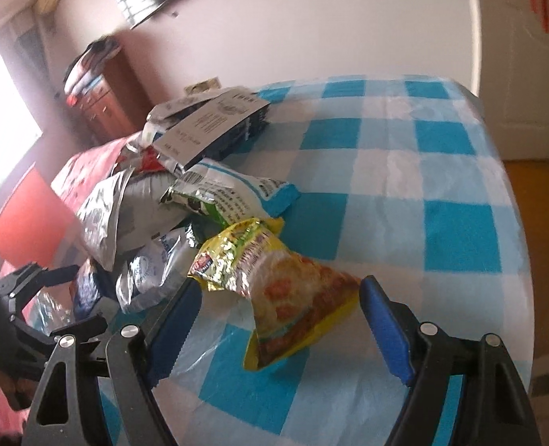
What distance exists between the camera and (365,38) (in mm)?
917

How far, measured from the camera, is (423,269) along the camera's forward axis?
12.9 cm

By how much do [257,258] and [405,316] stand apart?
2.85 inches

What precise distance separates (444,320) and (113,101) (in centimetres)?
231.4

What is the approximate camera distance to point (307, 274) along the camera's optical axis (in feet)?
0.391

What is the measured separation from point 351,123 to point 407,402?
0.253 m

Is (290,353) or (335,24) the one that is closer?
(290,353)

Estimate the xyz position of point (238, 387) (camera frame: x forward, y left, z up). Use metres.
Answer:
(0.123, 0.023, -0.099)

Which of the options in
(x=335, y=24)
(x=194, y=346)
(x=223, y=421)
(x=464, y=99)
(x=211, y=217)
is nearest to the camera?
(x=223, y=421)

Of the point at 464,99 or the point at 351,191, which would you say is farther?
the point at 464,99

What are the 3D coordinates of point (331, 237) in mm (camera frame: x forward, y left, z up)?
(166, -39, -10)

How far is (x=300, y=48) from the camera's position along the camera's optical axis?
110.0cm

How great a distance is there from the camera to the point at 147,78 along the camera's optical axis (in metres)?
1.622

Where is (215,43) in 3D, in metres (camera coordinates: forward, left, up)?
(1.221, 0.387, 1.130)

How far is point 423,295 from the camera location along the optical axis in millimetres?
121

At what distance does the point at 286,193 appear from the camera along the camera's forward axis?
195 mm

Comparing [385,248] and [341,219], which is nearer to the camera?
[385,248]

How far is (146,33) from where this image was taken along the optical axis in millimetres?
1226

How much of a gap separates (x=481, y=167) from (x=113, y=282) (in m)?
0.360

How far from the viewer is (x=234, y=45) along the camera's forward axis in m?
1.202

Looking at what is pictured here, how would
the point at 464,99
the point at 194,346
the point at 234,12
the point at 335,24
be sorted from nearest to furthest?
the point at 194,346 → the point at 464,99 → the point at 335,24 → the point at 234,12

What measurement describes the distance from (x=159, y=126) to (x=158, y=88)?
1.936 metres

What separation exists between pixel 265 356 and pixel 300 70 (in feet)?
4.817
